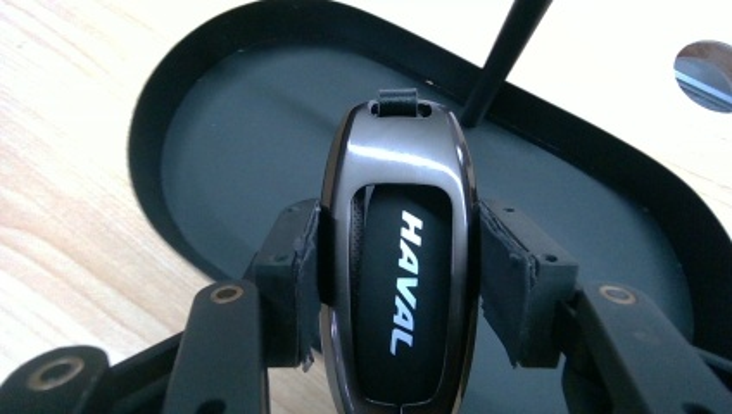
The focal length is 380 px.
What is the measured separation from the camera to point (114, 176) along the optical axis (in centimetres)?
20.6

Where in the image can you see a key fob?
[397,250]

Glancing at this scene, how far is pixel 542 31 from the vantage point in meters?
0.230

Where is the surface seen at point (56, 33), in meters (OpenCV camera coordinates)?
(-0.193, -0.108, 0.233)

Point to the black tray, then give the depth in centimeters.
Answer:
(216, 156), 20.9 centimeters

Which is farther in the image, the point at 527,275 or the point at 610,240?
the point at 610,240

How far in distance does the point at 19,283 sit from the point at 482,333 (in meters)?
0.235

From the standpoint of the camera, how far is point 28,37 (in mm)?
232

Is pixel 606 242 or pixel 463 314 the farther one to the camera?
pixel 606 242

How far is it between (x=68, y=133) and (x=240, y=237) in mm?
122

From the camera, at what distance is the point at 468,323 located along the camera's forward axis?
8.3 centimetres

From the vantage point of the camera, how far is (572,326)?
65 millimetres

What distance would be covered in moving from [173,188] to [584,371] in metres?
0.203

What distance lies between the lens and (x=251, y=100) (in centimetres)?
21.7

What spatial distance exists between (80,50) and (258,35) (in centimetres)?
11.2

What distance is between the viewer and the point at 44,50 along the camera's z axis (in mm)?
229

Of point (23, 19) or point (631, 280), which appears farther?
point (23, 19)

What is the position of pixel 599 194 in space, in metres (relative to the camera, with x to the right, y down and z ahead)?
(0.125, -0.007, 0.199)

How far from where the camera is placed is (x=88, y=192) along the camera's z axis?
0.204 meters
